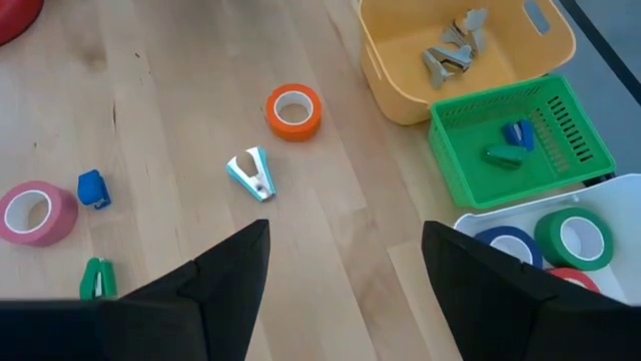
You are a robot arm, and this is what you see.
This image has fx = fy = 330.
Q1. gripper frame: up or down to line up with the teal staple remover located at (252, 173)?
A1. down

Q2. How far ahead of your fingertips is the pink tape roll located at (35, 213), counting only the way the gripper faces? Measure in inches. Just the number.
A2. 7.8

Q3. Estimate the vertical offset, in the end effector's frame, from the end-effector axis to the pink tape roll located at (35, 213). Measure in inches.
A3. down: 3.6

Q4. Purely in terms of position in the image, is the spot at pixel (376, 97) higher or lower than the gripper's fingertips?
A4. Higher.

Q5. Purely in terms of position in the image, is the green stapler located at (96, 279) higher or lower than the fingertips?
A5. Lower.

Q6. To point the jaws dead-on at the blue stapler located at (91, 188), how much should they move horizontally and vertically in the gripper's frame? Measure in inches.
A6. left: 9.5 / down: 2.7

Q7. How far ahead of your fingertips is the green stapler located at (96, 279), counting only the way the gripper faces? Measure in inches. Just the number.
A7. 6.2

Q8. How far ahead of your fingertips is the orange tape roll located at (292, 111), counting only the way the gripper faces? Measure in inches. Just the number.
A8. 11.3

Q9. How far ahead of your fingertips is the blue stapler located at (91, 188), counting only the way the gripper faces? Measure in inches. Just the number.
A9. 8.2

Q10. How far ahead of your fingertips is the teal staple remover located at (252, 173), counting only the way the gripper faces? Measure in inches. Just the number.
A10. 9.5

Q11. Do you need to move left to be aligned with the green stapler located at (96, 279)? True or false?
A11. True.

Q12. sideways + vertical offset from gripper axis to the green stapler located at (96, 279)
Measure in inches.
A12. left: 8.7 / down: 5.5

